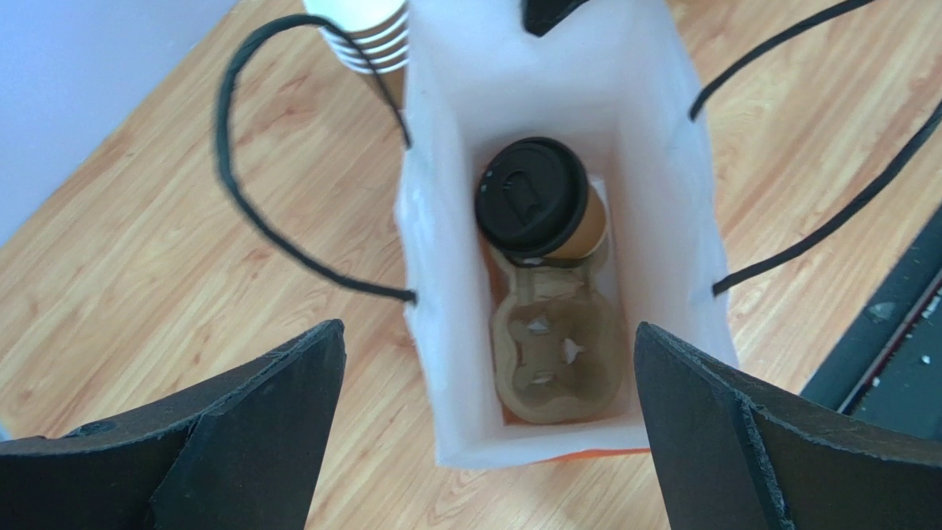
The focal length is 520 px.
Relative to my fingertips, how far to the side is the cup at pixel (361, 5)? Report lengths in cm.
10.1 centimeters left to line up with the cup at pixel (361, 5).

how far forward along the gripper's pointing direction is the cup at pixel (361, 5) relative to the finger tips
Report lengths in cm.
It's 32.6 centimeters.

